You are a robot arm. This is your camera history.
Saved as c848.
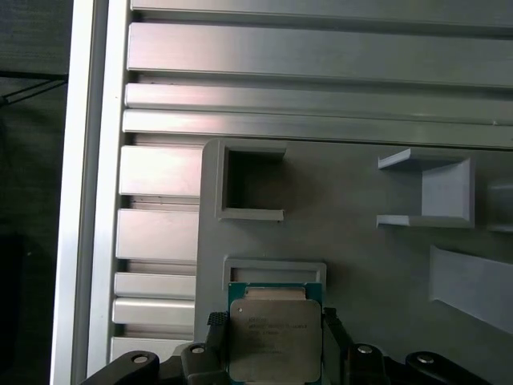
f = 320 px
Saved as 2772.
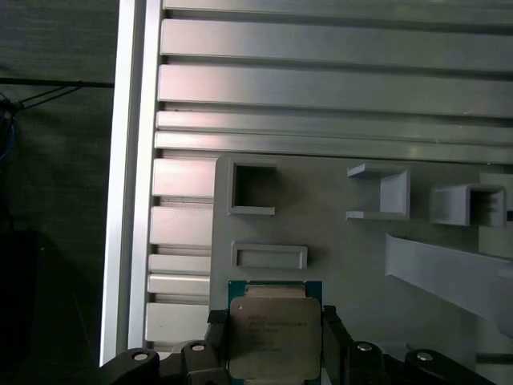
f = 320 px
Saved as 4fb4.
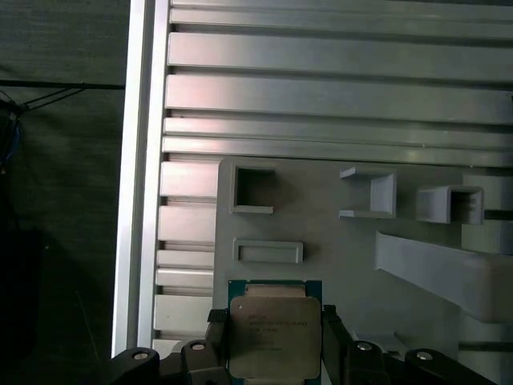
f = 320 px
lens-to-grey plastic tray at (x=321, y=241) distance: 0.277 meters
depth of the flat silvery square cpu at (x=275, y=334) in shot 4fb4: 0.146 meters
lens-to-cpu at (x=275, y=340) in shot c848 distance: 0.143 meters
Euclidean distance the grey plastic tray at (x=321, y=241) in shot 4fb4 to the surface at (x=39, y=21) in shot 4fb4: 1.414 meters
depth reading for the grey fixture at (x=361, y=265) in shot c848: 0.190 meters
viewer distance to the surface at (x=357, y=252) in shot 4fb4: 0.277 meters
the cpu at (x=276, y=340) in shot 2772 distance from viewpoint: 0.145 meters
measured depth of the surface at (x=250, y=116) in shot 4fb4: 0.288 meters
